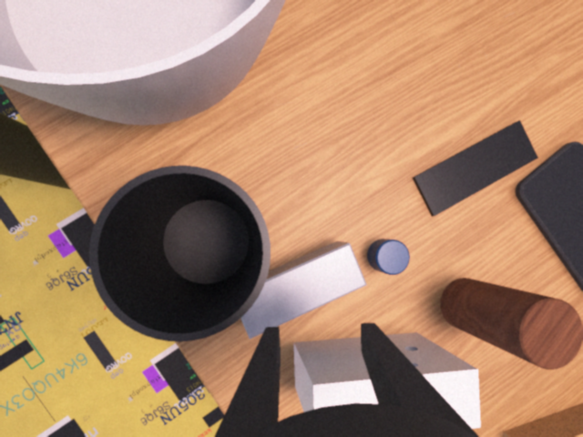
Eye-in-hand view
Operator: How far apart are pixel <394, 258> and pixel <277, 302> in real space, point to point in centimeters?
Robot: approximately 9 centimetres
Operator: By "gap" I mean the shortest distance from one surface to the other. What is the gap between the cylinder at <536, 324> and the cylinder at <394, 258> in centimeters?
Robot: approximately 4 centimetres
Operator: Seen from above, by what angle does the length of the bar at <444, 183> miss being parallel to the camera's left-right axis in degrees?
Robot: approximately 28 deg
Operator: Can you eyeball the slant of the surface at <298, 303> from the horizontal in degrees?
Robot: approximately 0 deg
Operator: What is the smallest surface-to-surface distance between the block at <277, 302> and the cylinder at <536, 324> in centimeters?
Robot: approximately 7 centimetres
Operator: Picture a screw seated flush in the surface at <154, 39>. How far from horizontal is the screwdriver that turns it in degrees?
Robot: approximately 90 deg
